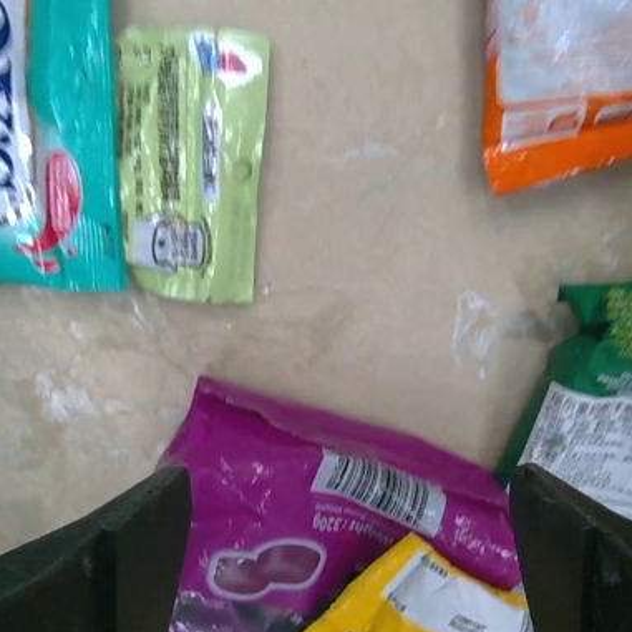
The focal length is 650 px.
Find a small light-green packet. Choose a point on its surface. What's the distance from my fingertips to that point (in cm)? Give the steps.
Where the fingertips would meet: at (349, 476), depth ≈ 15.0 cm
Small light-green packet: at (194, 83), depth ≈ 21.5 cm
Ahead = object depth − fingertip depth = 21.5 − 15.0 = 6.5 cm
Right of the fingertips ≈ -5.2 cm
Down from the fingertips ≈ -12.3 cm
Distance = √(ahead² + right² + down²) = √(6.5² + (-5.2)² + (-12.3)²) = 14.9 cm
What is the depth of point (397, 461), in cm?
22.9
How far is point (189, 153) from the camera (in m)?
0.22
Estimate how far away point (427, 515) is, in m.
0.22
